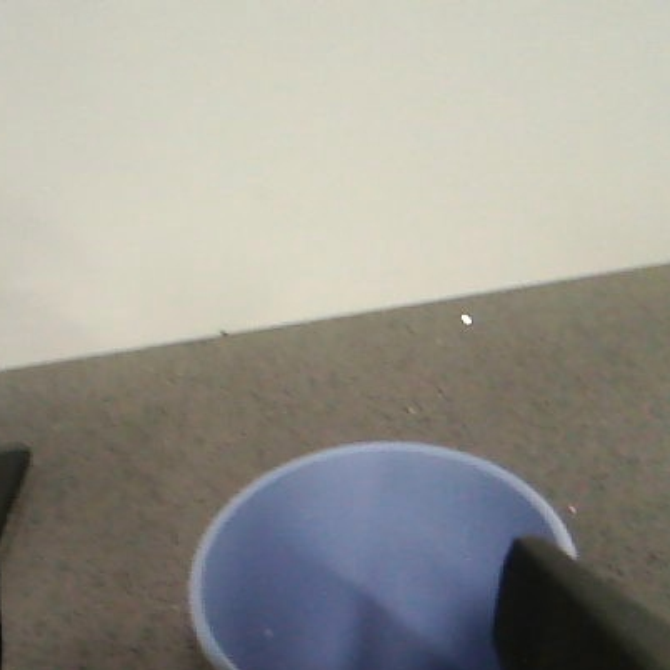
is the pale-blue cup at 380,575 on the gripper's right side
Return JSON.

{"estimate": true}

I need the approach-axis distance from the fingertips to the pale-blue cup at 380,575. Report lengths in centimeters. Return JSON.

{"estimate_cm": 9.0}

